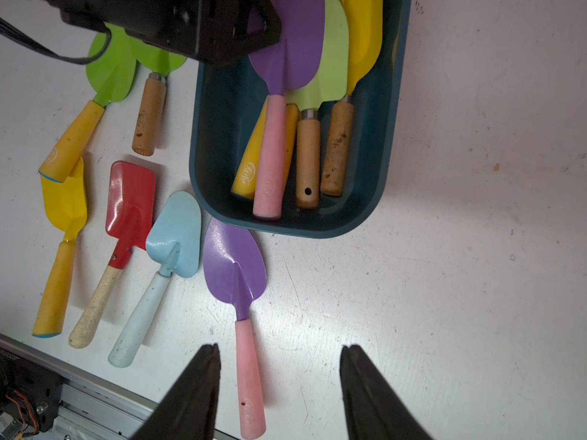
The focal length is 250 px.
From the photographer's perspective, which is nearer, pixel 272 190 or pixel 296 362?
pixel 272 190

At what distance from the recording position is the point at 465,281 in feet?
0.781

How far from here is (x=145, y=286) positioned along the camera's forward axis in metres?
0.298

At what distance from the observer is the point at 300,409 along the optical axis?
26.6 cm

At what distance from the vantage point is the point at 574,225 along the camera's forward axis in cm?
22.4

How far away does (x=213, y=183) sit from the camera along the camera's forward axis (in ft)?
0.781

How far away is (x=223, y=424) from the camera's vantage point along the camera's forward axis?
281 millimetres

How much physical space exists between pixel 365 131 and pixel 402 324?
0.599ft

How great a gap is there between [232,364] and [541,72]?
40.6 cm

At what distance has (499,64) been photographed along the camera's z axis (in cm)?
23.3

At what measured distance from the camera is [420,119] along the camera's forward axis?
0.244 m

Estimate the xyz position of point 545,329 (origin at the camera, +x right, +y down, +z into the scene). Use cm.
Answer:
(22.5, 9.1, 22.8)

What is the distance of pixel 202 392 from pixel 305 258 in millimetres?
190

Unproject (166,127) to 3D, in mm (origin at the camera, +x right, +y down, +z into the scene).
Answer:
(-153, -104, 291)

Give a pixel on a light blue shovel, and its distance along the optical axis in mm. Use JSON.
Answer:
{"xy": [173, 236], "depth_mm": 283}

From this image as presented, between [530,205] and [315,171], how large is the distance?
19.6 cm

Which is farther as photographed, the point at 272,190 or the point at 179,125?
the point at 179,125

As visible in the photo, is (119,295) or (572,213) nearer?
(572,213)
